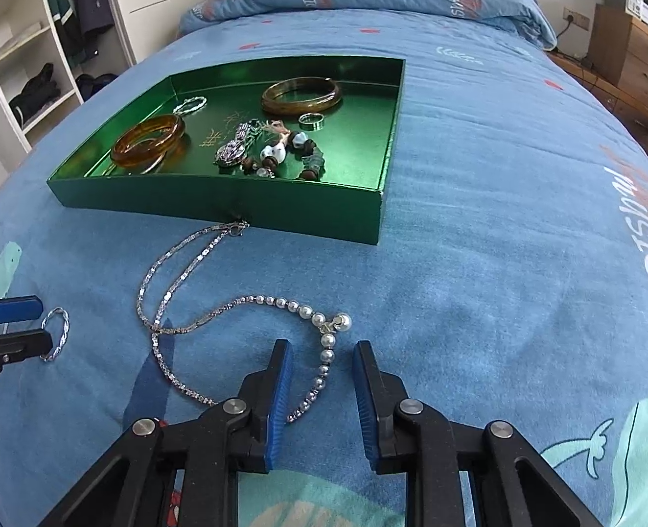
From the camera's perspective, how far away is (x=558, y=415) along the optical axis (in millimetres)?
88

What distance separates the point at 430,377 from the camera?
0.110 metres

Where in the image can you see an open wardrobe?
(36, 35)

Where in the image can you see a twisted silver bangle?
(57, 325)

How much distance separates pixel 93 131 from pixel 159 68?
0.297m

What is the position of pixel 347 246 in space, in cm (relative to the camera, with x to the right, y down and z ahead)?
(1.2, -0.9, 14.9)

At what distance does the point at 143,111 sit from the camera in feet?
0.939

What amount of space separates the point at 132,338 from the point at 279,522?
4.36 inches

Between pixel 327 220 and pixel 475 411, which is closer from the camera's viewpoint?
pixel 475 411

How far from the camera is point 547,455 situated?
0.079 m

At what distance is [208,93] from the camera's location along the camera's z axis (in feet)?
1.002

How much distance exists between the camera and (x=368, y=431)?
0.234 ft

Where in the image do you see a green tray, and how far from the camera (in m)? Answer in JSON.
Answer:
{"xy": [227, 203], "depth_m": 0.152}

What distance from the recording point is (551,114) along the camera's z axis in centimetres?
25.5

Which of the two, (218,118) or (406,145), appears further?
(218,118)

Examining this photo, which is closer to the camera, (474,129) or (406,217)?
(406,217)

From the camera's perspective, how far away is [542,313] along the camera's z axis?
119 millimetres

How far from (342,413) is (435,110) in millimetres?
257

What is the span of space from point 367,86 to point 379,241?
0.681ft

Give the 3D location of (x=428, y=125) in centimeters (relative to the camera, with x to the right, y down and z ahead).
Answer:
(8.7, -11.5, 22.1)
